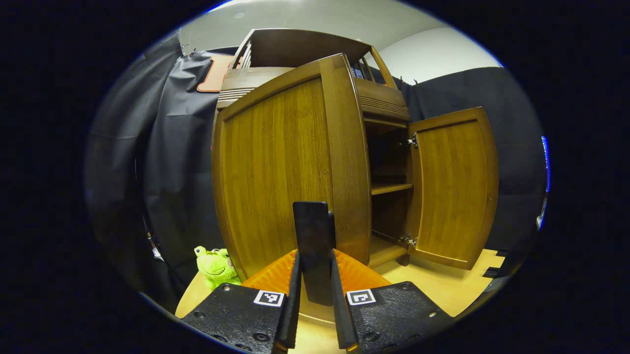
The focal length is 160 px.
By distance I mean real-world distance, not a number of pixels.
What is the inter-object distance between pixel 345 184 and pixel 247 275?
29.8 centimetres

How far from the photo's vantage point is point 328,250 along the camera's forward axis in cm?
10.8

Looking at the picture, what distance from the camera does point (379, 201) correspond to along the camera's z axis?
61.8 cm

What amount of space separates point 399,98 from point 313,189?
484mm

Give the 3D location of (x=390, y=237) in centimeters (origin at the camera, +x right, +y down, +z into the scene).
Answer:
(31.2, 26.4, 54.8)

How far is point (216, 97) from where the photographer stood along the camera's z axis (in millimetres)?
537

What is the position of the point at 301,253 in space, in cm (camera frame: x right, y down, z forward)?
(-0.9, 6.6, 11.2)

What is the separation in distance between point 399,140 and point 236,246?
0.560 m

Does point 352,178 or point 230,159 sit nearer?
point 352,178

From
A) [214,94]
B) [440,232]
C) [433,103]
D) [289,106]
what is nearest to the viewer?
[289,106]

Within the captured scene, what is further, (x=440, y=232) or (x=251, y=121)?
(x=440, y=232)

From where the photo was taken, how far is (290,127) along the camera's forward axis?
0.170 metres

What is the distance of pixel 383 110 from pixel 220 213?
1.566ft

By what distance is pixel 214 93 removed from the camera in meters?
0.524

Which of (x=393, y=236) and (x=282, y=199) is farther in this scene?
(x=393, y=236)

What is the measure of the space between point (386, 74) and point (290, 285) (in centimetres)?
69.6

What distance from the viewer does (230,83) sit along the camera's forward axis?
24.8 centimetres

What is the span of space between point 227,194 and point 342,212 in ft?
0.668

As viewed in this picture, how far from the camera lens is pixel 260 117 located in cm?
19.1

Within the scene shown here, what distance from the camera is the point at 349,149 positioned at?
13.7 centimetres

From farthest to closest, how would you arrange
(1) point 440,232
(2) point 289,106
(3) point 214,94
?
1. (3) point 214,94
2. (1) point 440,232
3. (2) point 289,106

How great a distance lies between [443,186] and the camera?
1.055 feet

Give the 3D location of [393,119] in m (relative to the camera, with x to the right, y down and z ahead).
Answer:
(0.232, -0.201, 0.384)
